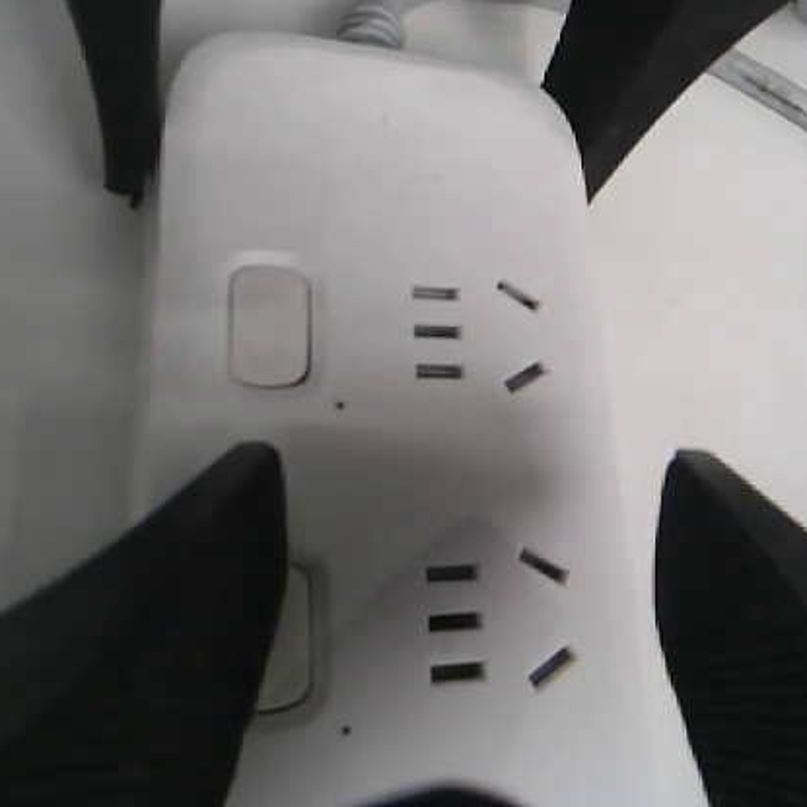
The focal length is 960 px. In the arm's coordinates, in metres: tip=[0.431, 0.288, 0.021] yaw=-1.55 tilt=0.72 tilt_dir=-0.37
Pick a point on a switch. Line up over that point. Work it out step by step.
Switch: pixel (269, 292)
Where the gripper would land: (422, 572)
Offset right in the image ≈ -0.024 m
Offset up in the image ≈ 0.041 m
Image right, in the arm's axes = (cos(yaw), sin(yaw)) = (cos(-1.55), sin(-1.55)) = (0.021, -1.000)
Image up, in the arm's axes = (-sin(yaw), cos(yaw)) = (1.000, 0.021)
Move = offset right × image right + offset up × image up = -0.024 × (0.021, -1.000) + 0.041 × (1.000, 0.021) = (0.040, 0.025) m
Target = tip + move = (0.431, 0.288) + (0.040, 0.025) = (0.471, 0.313) m
Distance to move = √(0.040² + 0.025²) = 0.047 m
Already lined up (within 0.02 m)? 0.047 ≥ 0.02, so no
